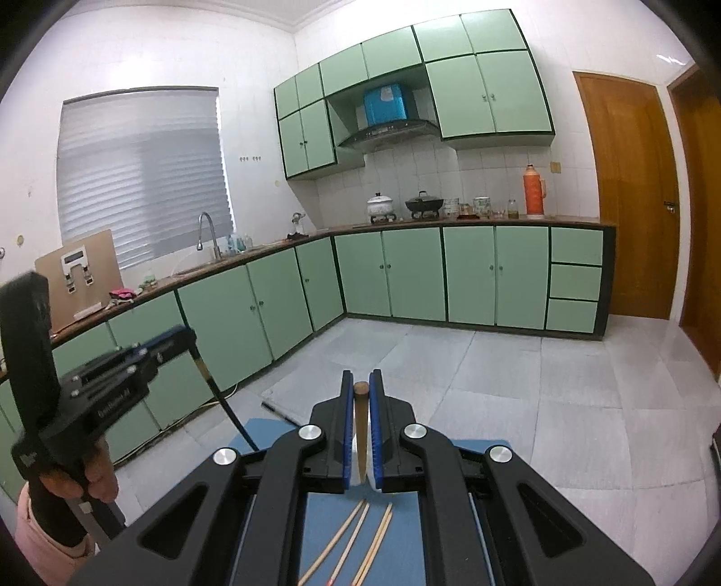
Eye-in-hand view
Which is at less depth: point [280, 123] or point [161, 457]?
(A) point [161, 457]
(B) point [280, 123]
(A)
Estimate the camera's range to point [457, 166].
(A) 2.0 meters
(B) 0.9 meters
(A)
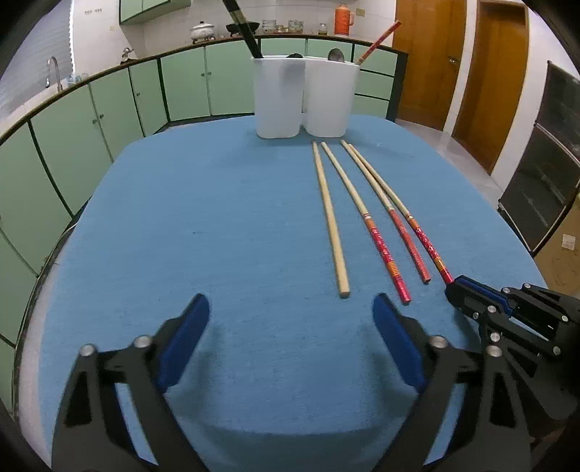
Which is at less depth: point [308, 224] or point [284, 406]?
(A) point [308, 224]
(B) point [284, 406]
(B)
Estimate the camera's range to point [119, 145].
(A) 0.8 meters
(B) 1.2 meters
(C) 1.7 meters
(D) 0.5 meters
(B)
